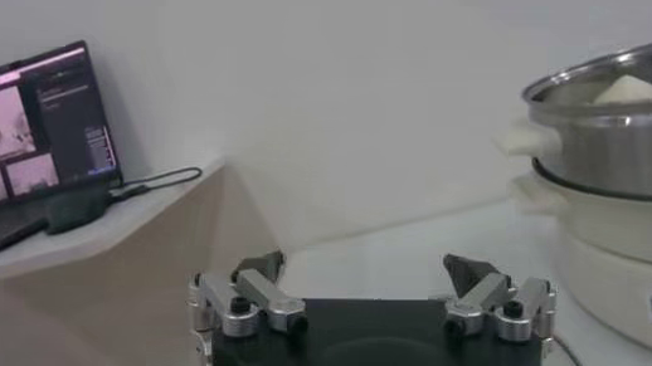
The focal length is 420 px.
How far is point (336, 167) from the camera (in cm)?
71.9
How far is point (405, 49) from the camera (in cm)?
66.1
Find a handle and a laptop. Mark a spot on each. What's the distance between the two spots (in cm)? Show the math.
Handle: at (539, 199), depth ≈ 38.8 cm
Laptop: at (29, 150), depth ≈ 71.8 cm
Difference in the image plane ≈ 74.2 cm
Depth difference = 71.8 - 38.8 = 33.0 cm
Total distance = √(difference in the image plane² + depth difference²) = √(74.2² + 33.0²) = 81.2 cm
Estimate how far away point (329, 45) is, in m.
0.672
